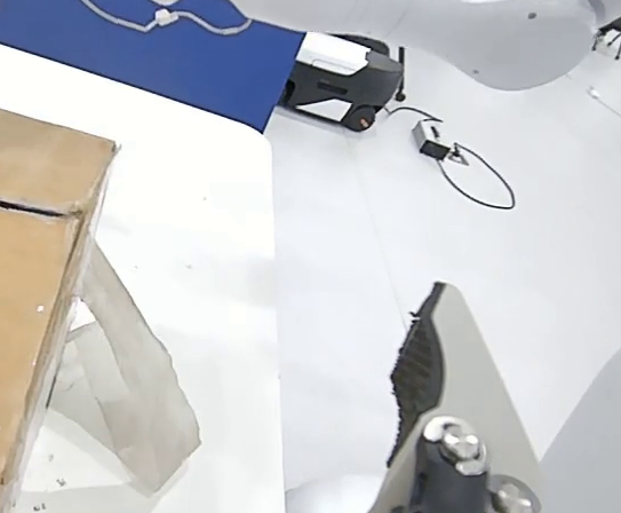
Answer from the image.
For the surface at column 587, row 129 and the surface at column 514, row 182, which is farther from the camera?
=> surface at column 587, row 129
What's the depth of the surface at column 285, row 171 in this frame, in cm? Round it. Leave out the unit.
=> 225
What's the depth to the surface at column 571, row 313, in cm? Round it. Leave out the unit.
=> 228
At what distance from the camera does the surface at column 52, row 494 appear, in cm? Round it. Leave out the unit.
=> 30
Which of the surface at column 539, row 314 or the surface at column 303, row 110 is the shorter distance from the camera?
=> surface at column 539, row 314
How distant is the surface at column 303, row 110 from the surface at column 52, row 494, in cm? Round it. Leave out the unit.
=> 261
